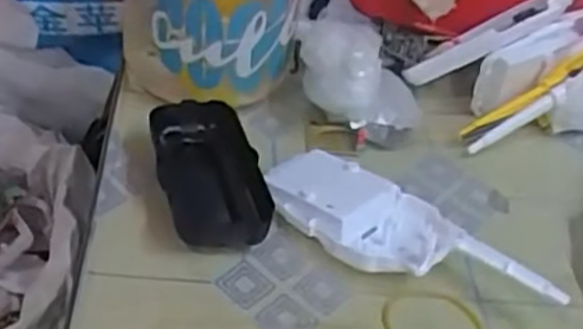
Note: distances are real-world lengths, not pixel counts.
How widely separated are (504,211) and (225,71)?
181mm

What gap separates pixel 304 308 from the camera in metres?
0.40

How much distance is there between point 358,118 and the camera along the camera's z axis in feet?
1.62

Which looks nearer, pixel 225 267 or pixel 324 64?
pixel 225 267

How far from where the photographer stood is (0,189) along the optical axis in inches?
28.38

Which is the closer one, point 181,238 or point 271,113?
point 181,238

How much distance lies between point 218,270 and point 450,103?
0.22 meters

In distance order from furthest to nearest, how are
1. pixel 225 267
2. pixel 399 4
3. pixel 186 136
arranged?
pixel 399 4
pixel 186 136
pixel 225 267

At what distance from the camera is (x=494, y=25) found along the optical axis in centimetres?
53.8

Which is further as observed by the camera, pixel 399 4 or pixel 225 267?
pixel 399 4

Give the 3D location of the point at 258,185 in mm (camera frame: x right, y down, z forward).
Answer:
(-18, 11, 448)

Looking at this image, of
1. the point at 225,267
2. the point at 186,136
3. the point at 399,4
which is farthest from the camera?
the point at 399,4

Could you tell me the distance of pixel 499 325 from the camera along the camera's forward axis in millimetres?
410

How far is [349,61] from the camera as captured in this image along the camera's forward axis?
0.49m

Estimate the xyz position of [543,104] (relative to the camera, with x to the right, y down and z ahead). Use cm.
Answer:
(15.0, -3.6, 51.0)

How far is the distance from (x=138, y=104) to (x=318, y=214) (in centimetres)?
15.5

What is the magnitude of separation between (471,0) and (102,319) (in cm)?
32.3

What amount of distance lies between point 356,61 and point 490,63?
3.53 inches

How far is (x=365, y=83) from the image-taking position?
19.08 inches

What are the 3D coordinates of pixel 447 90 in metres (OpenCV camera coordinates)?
(0.103, -0.049, 0.560)

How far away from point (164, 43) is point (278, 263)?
6.10 inches

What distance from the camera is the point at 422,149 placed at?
51.4 cm

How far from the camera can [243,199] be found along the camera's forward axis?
0.45 meters
